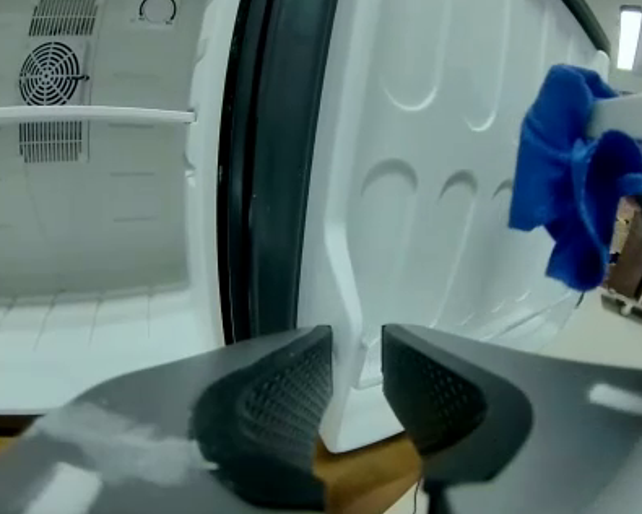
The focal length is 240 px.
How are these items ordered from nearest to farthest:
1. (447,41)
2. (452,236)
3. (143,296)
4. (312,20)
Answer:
1. (312,20)
2. (447,41)
3. (452,236)
4. (143,296)

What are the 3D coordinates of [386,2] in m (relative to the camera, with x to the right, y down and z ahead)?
(0.030, -0.125, 0.078)

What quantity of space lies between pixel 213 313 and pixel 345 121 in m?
0.161

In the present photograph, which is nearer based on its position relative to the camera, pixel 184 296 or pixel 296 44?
pixel 296 44

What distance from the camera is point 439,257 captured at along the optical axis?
172 millimetres

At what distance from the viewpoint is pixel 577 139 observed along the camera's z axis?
84 millimetres

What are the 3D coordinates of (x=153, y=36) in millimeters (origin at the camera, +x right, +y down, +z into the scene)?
(-214, -246, 193)

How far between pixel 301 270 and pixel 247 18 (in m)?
0.126

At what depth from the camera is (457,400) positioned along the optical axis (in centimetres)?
7.0

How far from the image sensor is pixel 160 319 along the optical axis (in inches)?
9.98

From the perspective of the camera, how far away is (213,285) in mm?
170

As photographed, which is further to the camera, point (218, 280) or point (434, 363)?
point (218, 280)

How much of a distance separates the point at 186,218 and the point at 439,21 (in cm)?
36.2

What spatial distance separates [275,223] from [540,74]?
244 millimetres

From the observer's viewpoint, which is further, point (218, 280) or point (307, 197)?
point (218, 280)

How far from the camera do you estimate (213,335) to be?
0.191 m

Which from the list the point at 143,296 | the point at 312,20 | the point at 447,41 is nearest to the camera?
the point at 312,20

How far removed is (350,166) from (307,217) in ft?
0.111

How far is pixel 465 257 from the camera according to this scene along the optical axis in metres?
0.183

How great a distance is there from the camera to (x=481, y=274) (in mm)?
203

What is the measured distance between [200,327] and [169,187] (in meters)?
0.185

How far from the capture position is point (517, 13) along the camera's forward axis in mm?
90

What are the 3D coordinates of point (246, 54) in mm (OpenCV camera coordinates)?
(-35, -84, 81)
